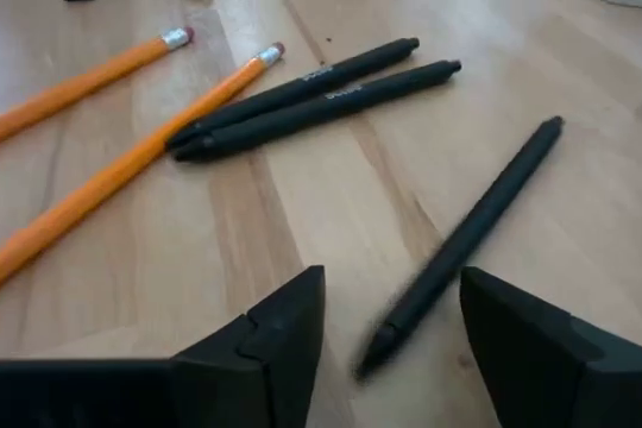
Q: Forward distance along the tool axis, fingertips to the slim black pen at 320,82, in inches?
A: 3.4
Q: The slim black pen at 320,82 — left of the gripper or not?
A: Yes
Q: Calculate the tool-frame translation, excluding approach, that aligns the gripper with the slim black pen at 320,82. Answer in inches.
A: left: 1.0 / up: 2.0
